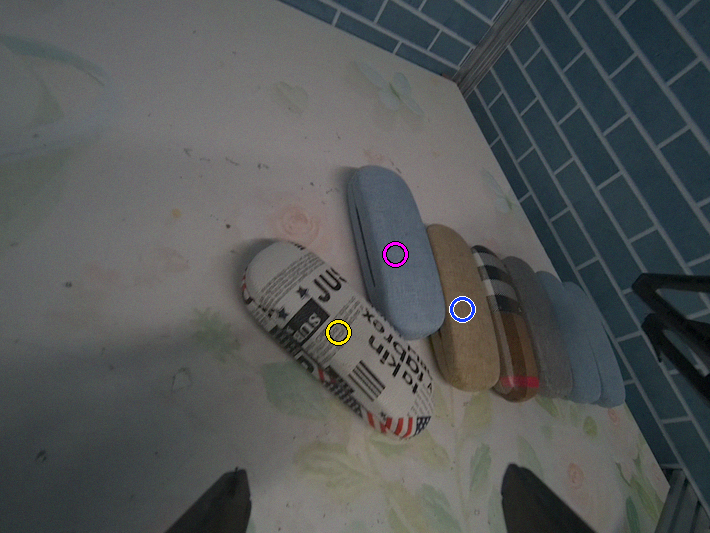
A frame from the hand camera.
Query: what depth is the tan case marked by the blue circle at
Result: 28.3 centimetres
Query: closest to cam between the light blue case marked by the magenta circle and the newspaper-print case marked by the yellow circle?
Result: the newspaper-print case
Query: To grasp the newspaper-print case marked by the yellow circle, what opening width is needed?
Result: 6.1 centimetres
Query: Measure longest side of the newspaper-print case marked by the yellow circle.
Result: 15.6 centimetres
